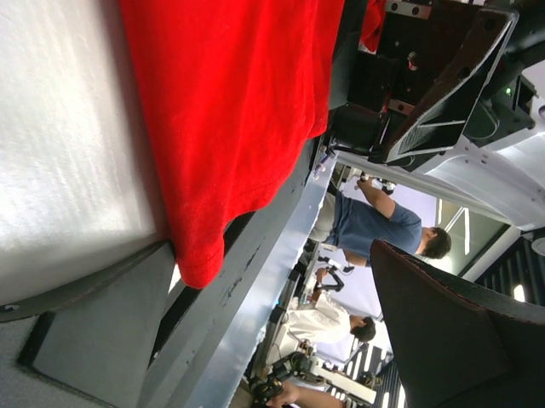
Relative to the camera, is the spot at x=412, y=295 nearer than the spot at x=504, y=240?
Answer:
Yes
From this vantage point, how far off is the spot at x=445, y=247? Give it in inches. Number only.
Answer:
86.1
How far is the spot at x=520, y=382 from me, looking through this camera? Give it in inches. Number only.
Answer:
2.4
